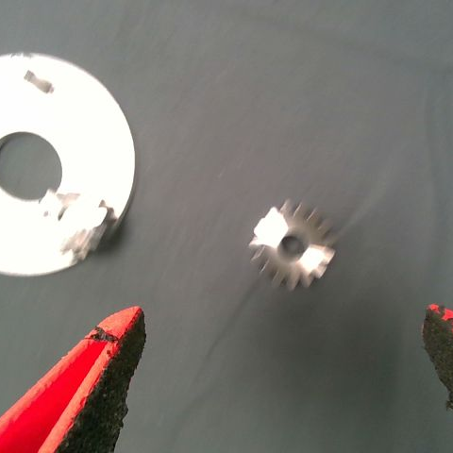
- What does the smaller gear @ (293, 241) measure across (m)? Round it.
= 0.05
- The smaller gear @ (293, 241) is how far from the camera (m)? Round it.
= 0.23
